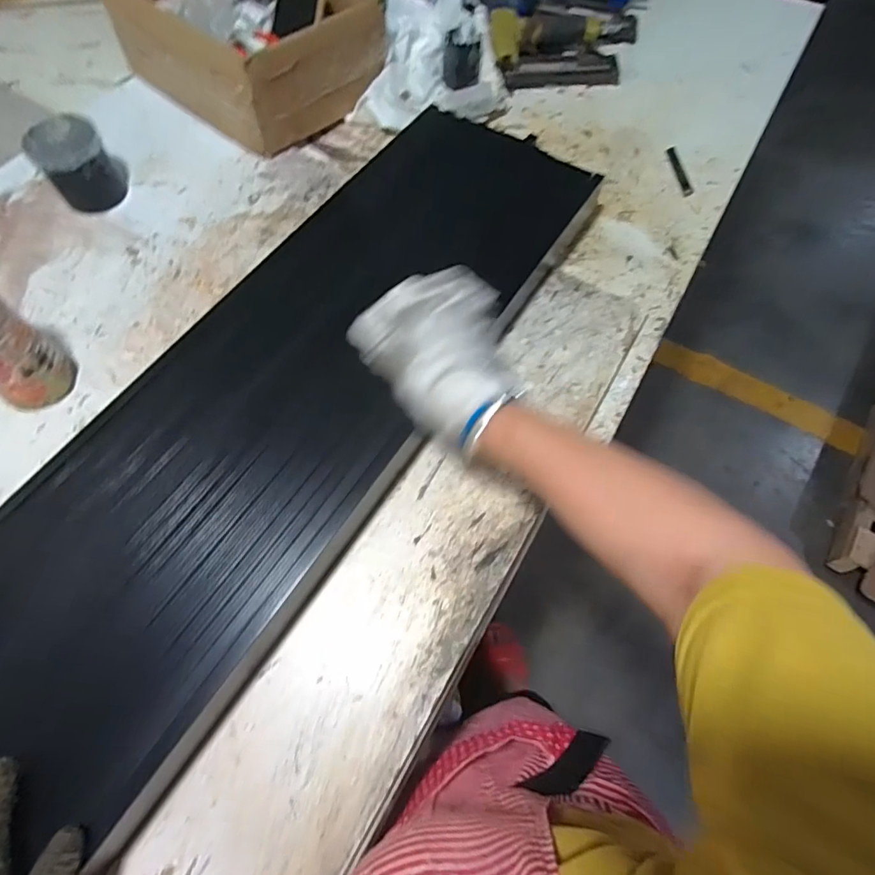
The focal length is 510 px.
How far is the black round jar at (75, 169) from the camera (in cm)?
61.6
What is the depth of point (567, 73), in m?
0.765
